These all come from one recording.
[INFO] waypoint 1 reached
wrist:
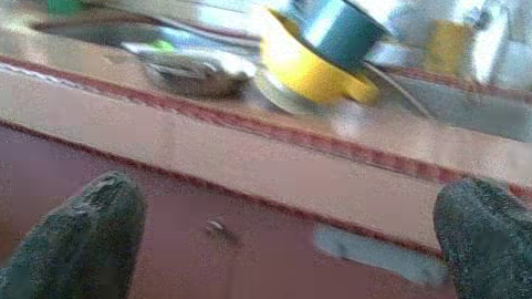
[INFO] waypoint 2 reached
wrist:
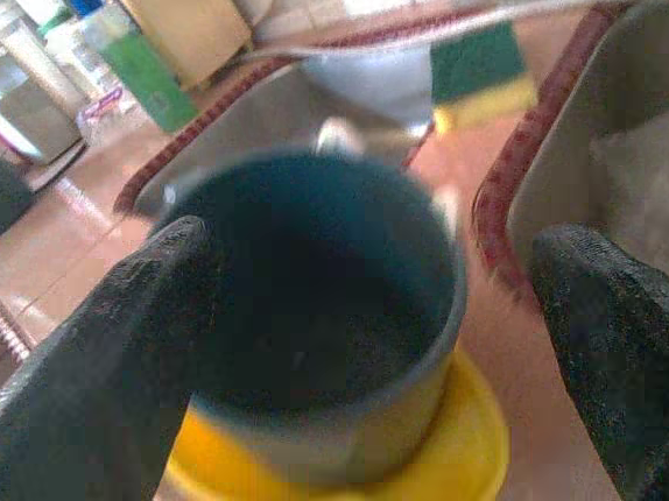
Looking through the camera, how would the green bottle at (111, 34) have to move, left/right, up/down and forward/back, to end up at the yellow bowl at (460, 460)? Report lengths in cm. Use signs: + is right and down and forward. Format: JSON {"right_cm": 31.7, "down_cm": 28.9, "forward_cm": -43.2}
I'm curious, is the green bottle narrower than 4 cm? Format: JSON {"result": false}
